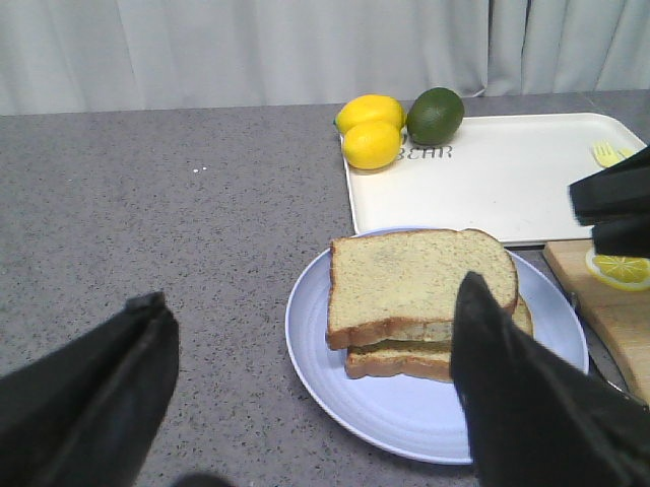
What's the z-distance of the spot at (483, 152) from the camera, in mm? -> 638
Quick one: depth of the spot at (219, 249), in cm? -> 50.2
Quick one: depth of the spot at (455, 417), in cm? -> 35.2
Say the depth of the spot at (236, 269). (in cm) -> 47.8
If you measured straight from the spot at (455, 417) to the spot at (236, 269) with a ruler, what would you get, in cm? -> 23.6
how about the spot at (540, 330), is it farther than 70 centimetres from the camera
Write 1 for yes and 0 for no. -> 0
